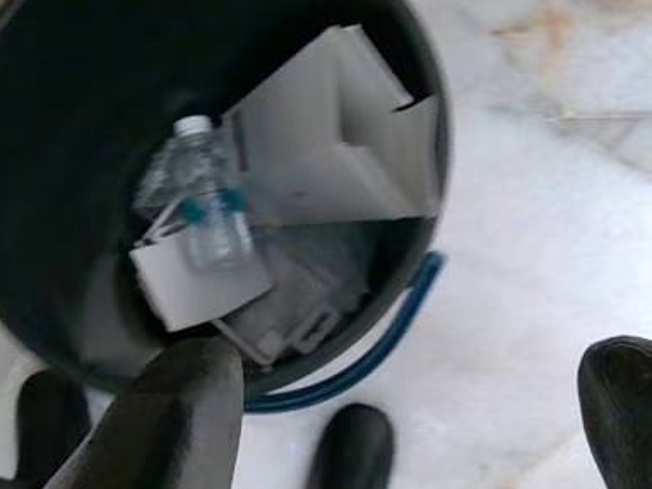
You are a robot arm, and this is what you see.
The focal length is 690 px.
<question>Let me know the length of the bottle near [213, 207].
a: 3.1 inches
b: 8.5 inches
c: 5.2 inches
d: 1.9 inches</question>
<answer>c: 5.2 inches</answer>
<question>How about the bottle near [213, 207], does it exceed 1 inch across?
a: No
b: Yes</question>
<answer>b: Yes</answer>
<question>What is the true 3D distance from the bottle near [213, 207] to the white cap near [197, 123]?
a: 1.3 inches
b: 2.9 inches</question>
<answer>b: 2.9 inches</answer>
<question>If I'm looking through this camera, how far away is the white cap near [197, 123]?
a: 43.4 inches
b: 23.3 inches
c: 81.0 inches</question>
<answer>b: 23.3 inches</answer>
<question>In this picture, how far from the camera is the bottle near [213, 207]?
a: 11.2 inches
b: 16.2 inches
c: 33.3 inches
d: 23.2 inches</question>
<answer>d: 23.2 inches</answer>
